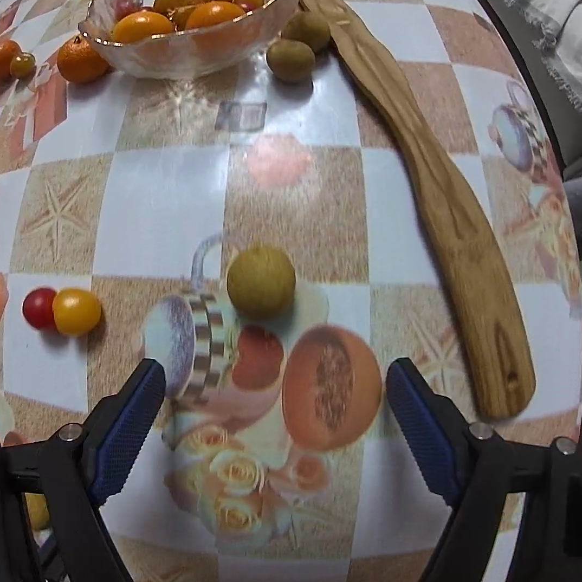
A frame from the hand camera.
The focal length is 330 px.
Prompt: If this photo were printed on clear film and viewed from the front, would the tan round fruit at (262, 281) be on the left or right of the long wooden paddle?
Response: left

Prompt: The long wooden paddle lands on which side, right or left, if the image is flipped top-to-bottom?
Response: right

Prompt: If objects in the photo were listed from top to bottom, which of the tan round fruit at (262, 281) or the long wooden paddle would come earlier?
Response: the long wooden paddle

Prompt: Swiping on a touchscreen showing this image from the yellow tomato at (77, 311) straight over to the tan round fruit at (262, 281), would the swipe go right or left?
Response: right

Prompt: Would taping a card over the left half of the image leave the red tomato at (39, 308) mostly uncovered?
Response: no

